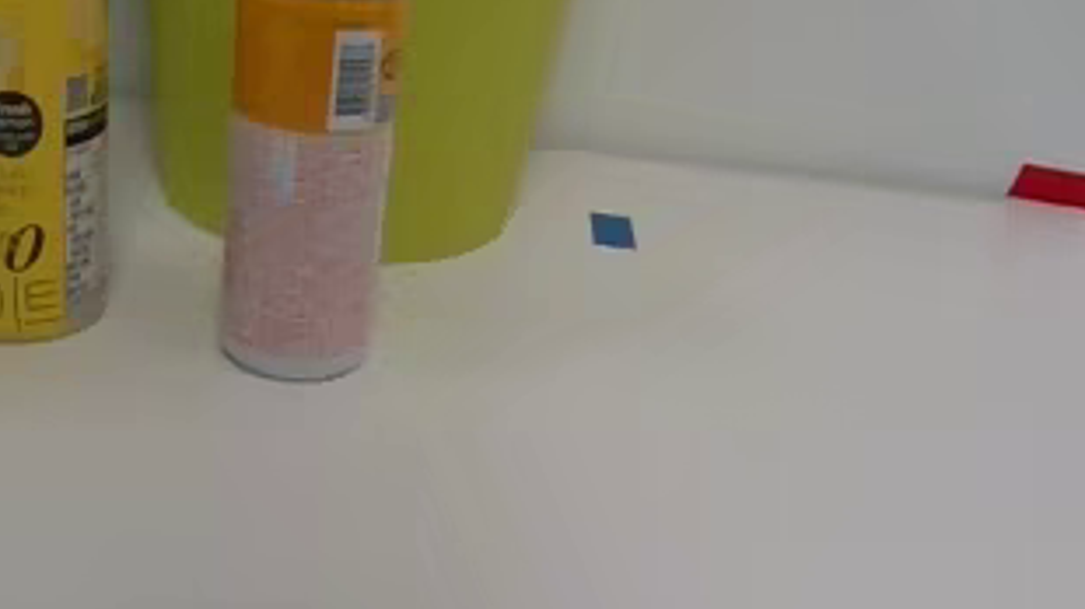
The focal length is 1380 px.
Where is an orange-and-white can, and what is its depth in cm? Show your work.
Location: (309, 159)
Edges: (230, 158), (391, 167)
Size in the image = sqrt((391 - 230)**2 + (167 - 158)**2) = 161 px
Physical size ~ 5.1 cm
Distance = focal length * physical size / size in the image = 1380 * 5.1 / 161 = 43.7 cm
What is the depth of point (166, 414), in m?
0.443
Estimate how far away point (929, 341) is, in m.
0.549
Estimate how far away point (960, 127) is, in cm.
68.8
